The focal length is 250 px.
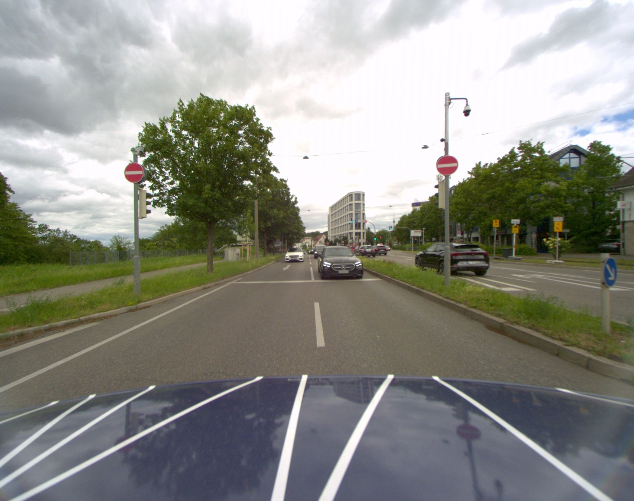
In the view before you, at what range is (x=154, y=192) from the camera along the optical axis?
37.1 ft

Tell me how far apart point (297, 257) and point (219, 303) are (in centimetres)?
1668

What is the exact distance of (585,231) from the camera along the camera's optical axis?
31204mm

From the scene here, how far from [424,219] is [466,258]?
6582 cm

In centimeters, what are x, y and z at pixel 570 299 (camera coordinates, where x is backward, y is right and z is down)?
(-750, 706, 138)

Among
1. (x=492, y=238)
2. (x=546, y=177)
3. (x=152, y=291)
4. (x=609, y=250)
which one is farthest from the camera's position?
(x=492, y=238)

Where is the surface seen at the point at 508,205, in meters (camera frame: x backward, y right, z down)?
(-33.21, 23.91, -5.61)

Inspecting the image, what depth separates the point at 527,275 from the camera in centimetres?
1271

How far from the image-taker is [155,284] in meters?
8.97

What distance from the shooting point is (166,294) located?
309 inches

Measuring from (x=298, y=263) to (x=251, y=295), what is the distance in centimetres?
1448

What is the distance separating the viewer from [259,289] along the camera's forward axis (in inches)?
391

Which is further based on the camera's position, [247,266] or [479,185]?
[479,185]

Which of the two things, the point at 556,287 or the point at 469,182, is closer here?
the point at 556,287

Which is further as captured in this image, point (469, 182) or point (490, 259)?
point (469, 182)

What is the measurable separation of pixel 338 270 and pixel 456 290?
5299 mm

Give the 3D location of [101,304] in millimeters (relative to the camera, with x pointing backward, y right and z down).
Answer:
(-6194, -5493, 1370)

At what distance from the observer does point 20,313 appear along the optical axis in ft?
17.7

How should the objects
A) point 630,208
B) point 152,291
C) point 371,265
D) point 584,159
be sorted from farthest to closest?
point 584,159
point 630,208
point 371,265
point 152,291

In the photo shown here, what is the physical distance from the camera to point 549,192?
31938 mm

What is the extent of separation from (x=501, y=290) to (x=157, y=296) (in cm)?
1117

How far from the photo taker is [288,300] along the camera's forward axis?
7.80 meters

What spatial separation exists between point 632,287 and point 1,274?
3157cm
